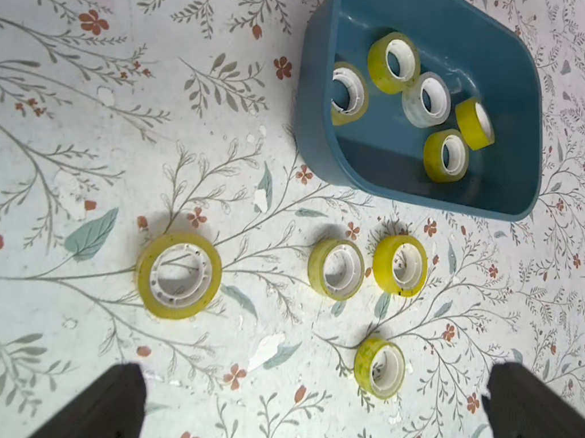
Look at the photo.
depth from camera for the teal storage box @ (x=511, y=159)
roughly 15.4 inches
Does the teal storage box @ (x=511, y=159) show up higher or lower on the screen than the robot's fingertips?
higher
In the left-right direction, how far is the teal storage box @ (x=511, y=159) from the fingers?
right 7.5 inches
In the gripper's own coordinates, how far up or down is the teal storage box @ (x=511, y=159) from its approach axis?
down 3.2 inches
